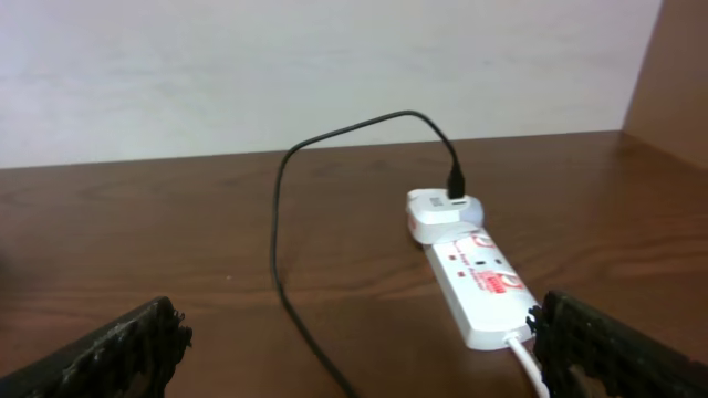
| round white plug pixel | x=439, y=210 |
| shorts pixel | Shorts not visible |
